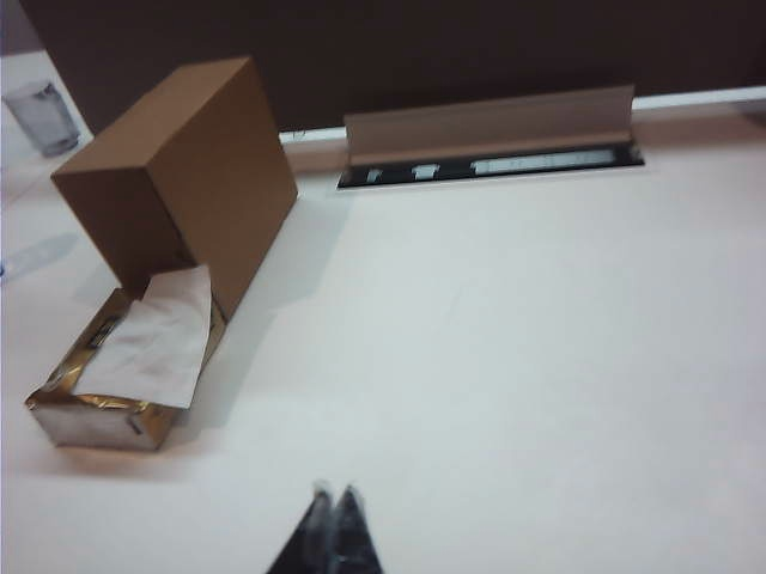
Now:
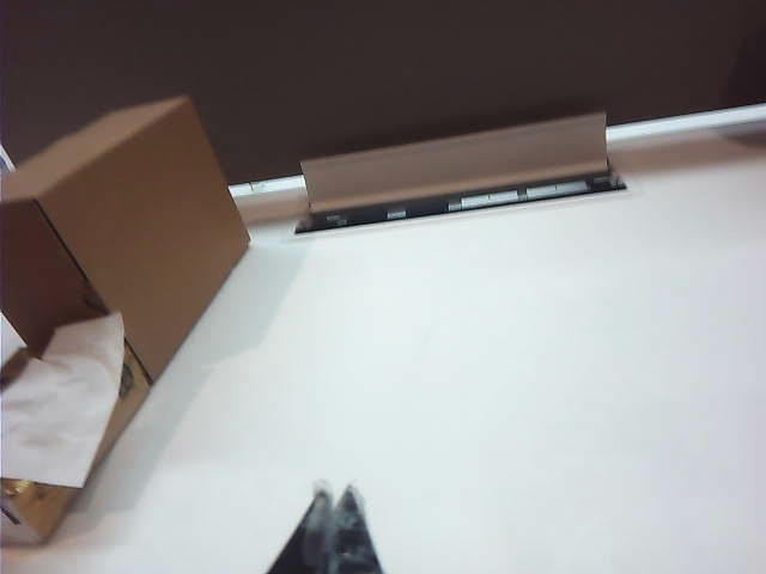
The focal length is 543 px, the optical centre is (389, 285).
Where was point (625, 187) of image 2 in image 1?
[643, 162]
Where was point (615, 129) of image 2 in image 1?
[643, 99]
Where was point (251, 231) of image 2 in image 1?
[299, 183]
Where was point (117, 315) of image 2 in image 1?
[205, 267]
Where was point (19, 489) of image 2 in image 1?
[143, 408]
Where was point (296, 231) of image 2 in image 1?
[339, 185]
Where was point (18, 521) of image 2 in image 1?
[140, 432]
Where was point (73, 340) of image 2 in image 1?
[168, 286]
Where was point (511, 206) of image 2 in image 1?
[537, 174]
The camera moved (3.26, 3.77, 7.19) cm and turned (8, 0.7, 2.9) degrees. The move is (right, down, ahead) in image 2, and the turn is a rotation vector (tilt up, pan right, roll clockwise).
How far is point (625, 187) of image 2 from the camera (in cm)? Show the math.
In image 1: (643, 162)
Lens distortion: small
Without the rotation = (643, 162) rotated by (-8, -0.7, -2.9) degrees = (625, 228)
Disparity in y = 228 - 187 = 41 px
Pixels from centre = 228 - 285 = -57 px
Depth = (focal length * move down - pixels from centre * move ahead) / disparity = (543 * 3.77 - (-57) * 7.19) / 41 = (2047.11 - (-409.83)) / 41 = 2456.94 / 41 = 59.9 cm
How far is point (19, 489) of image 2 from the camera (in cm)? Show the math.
In image 1: (143, 408)
Lens distortion: small
Without the rotation = (143, 408) rotated by (-8, -0.7, -2.9) degrees = (133, 505)
Disparity in x = 133 - 19 = 114 px
Pixels from centre = 133 - 389 = -256 px
Depth = (focal length * move right - pixels from centre * move ahead) / disparity = (543 * 3.26 - (-256) * 7.19) / 114 = (1770.18 - (-1840.64)) / 114 = 3610.82 / 114 = 31.7 cm
